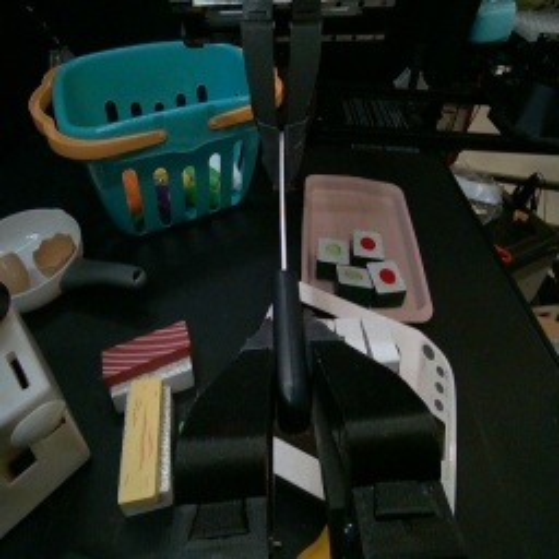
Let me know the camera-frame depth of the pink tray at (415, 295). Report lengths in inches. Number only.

14.7

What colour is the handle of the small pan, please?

The pan's handle is dark grey.

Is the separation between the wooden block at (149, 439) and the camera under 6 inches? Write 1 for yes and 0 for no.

0

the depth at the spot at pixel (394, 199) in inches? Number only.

18.5

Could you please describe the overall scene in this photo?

A black gripper holds a thin tool with a dark handle above a black tabletop. Around it are toy food items, including pieces that look like sushi, along with a shopping-style basket, a small pan and a shallow tray. The background is dark and cluttered.

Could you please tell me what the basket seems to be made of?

Plastic

